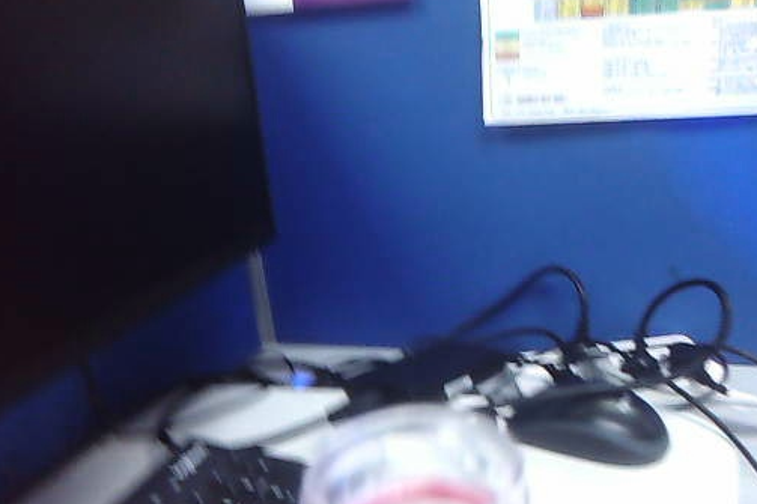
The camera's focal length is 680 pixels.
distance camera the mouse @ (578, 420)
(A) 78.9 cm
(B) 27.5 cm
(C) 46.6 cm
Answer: C
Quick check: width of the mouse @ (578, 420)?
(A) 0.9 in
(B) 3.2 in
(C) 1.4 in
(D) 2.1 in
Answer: D
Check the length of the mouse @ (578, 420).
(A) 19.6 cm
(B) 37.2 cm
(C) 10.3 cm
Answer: C
